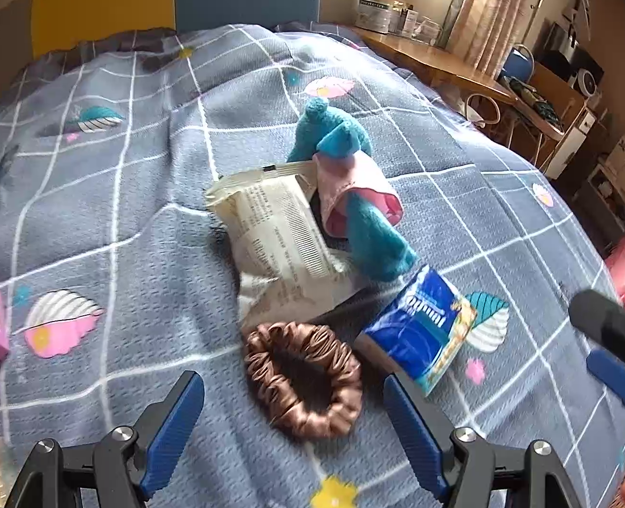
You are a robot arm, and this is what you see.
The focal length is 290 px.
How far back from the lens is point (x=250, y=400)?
14.3cm.

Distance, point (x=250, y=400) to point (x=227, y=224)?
11.3cm.

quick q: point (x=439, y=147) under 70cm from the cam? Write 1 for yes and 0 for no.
1

